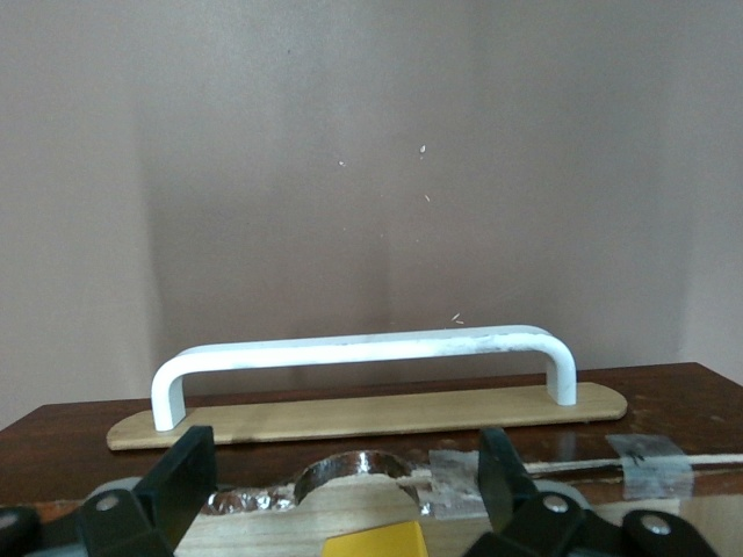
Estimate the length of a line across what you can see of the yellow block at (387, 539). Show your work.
Physical size ≈ 3.8 cm
Endpoints: (327, 539), (424, 539)
Size in pixels = 424 − 327 = 97 px
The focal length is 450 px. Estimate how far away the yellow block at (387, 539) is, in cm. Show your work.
Depth = focal length × physical size ÷ size in pixels = 450 × 3.8 ÷ 97 = 17.6 cm
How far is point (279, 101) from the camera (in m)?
0.293
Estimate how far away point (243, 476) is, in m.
0.175
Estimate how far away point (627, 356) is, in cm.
33.5
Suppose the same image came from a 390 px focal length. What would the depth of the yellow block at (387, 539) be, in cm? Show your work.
Depth = focal length × physical size ÷ size in pixels = 390 × 3.8 ÷ 97 = 15.3 cm
